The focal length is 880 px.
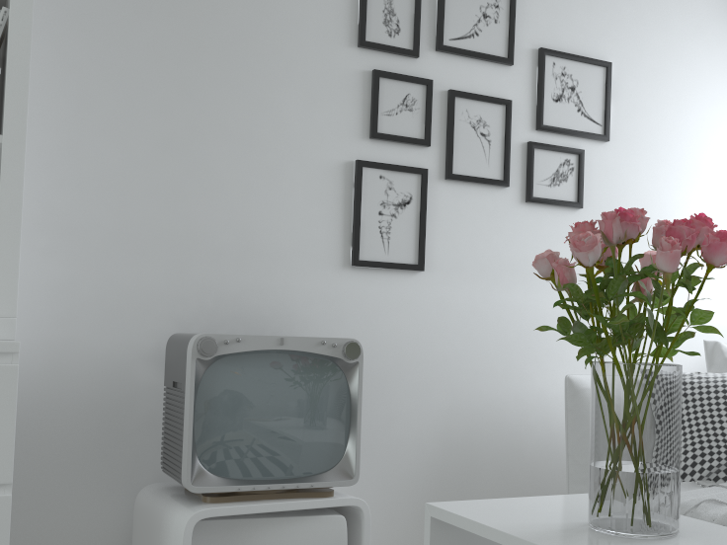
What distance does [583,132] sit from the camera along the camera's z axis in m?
2.88

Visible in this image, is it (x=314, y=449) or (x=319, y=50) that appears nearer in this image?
(x=314, y=449)

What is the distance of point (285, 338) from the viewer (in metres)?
2.00

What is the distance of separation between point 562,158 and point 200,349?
58.0 inches

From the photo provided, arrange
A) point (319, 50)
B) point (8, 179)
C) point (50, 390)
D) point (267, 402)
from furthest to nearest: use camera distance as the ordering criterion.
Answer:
point (319, 50) → point (50, 390) → point (267, 402) → point (8, 179)

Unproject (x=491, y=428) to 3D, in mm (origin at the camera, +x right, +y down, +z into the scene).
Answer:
(394, 483, 2683)

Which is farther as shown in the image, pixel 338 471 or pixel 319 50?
pixel 319 50

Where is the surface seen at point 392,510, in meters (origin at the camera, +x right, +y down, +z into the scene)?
(0.08, 0.69, 2.52)

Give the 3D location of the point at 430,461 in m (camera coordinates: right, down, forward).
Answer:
(0.20, 0.56, 2.59)

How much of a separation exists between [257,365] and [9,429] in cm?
54

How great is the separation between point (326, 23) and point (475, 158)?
604 millimetres

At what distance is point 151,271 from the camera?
227 centimetres

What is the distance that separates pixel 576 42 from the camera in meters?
2.90

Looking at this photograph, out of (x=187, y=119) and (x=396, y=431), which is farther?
(x=396, y=431)

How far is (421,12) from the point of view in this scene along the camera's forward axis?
266 centimetres

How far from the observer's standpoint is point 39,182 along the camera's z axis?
217 cm

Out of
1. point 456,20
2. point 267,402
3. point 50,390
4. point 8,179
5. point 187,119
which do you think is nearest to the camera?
point 8,179

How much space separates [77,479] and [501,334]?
130cm

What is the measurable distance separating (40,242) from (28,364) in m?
0.30

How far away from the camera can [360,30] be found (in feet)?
8.37

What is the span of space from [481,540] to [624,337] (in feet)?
1.76

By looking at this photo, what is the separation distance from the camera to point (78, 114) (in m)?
2.22

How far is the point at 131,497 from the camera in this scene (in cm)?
222
